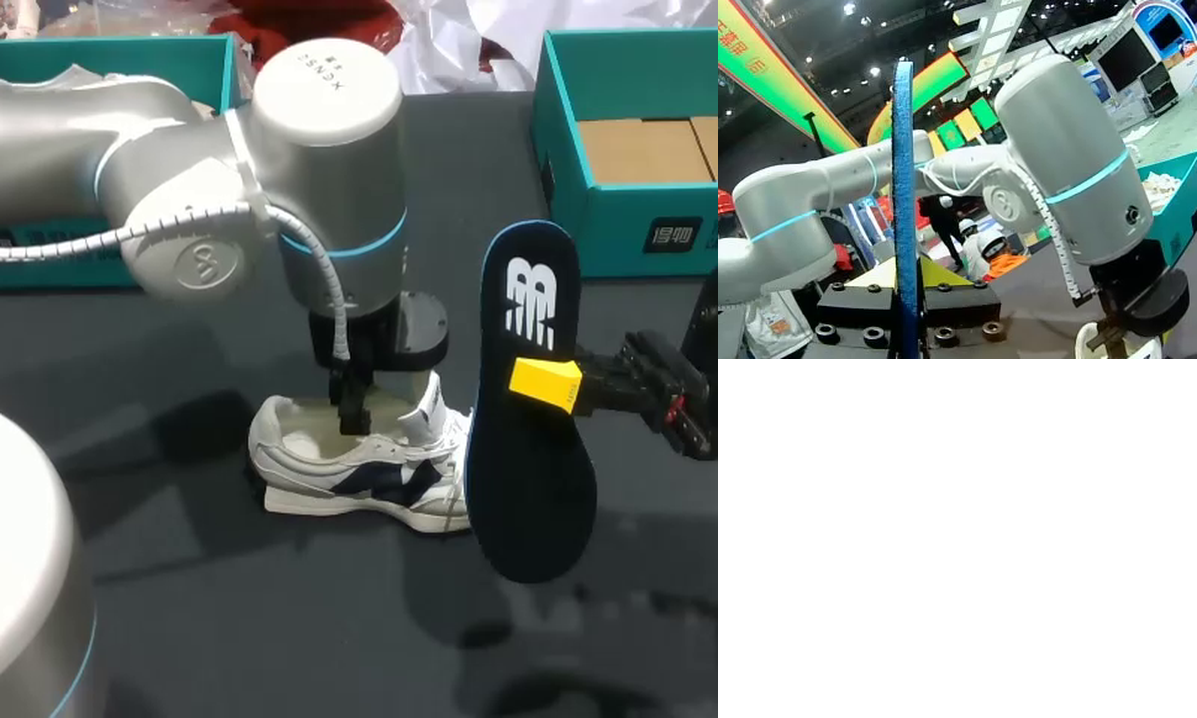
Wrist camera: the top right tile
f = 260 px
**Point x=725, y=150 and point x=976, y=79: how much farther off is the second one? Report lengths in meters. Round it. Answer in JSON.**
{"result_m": 3.0}

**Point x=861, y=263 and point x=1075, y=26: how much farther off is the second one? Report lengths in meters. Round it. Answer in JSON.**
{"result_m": 5.6}

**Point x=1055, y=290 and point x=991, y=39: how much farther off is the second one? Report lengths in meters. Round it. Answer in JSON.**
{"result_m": 7.0}

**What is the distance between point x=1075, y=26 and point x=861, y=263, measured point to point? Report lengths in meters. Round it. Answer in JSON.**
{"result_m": 10.4}

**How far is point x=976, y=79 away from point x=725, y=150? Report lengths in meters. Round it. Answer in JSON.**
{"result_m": 8.6}

